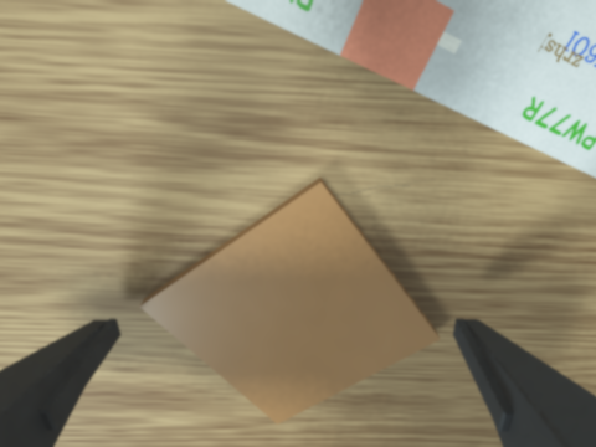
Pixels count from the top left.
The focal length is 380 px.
[request] Depth of the tile at pixel (293, 307) from the viewer (cm)? Reply in plain English.
[reply] 11.8 cm from the camera.
[request] Depth of pixel (71, 183) from the viewer (cm)? Reply in plain English.
[reply] 10.5 cm from the camera.
[request] Depth of pixel (288, 6) from the viewer (cm)? Reply in plain English.
[reply] 8.6 cm from the camera.
[request] Depth of pixel (355, 86) from the viewer (cm)? Reply in plain English.
[reply] 9.3 cm from the camera.
